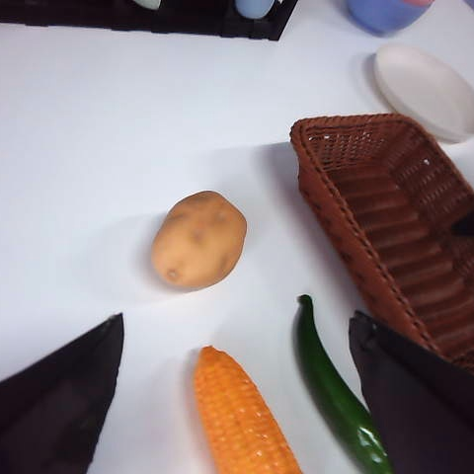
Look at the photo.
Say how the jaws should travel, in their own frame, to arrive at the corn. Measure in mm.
right: 2 mm, down: 124 mm, forward: 99 mm
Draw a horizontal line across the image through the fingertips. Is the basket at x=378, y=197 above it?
yes
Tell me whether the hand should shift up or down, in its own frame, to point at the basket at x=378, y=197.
down
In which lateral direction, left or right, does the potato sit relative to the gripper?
left
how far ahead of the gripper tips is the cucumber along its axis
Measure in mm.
around 154 mm
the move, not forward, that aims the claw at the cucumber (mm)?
right: 70 mm, down: 152 mm
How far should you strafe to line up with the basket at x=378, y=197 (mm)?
right: 155 mm
